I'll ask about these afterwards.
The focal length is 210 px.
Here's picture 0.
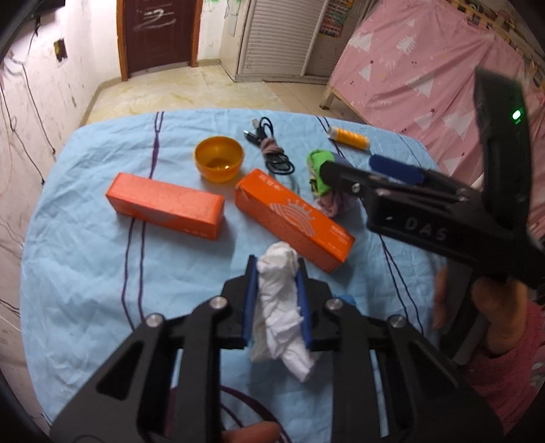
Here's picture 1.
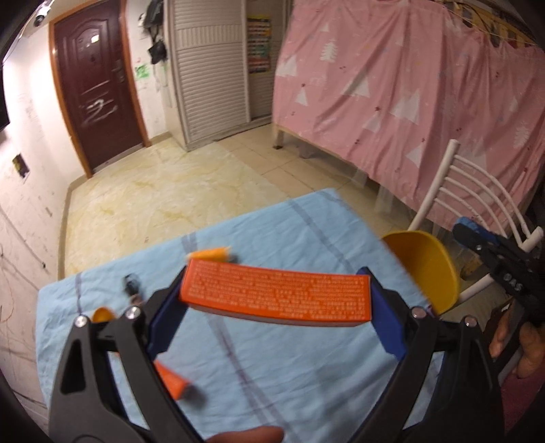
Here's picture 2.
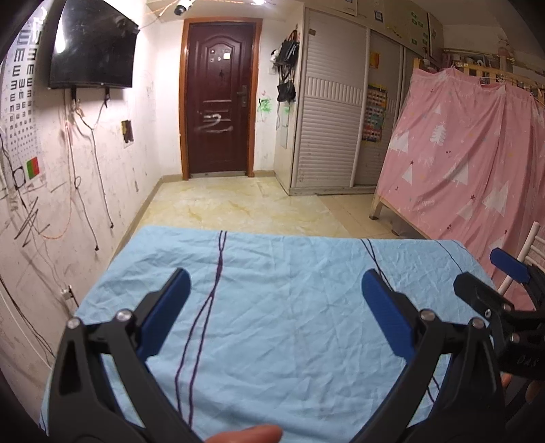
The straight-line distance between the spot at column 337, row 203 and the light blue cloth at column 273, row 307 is 206.8 centimeters.
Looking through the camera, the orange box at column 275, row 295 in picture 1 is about 8.9 centimeters away.
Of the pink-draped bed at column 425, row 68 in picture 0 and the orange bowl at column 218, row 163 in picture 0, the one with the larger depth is the pink-draped bed.
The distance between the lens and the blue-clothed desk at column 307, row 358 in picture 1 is 17.0 centimeters.
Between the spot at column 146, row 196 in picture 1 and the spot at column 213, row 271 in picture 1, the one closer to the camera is the spot at column 213, row 271 in picture 1.
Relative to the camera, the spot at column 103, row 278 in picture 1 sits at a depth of 21.2 centimeters.
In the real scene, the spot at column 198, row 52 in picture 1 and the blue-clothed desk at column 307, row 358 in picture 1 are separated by 207.8 centimeters, point to point.
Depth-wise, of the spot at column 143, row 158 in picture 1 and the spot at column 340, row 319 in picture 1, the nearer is the spot at column 340, row 319 in picture 1.
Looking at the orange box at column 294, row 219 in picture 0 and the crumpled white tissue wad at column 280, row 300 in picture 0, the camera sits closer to the crumpled white tissue wad.
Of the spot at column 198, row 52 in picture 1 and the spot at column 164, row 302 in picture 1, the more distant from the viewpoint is the spot at column 198, row 52 in picture 1.
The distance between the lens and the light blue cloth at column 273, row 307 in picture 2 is 19.0 centimeters.
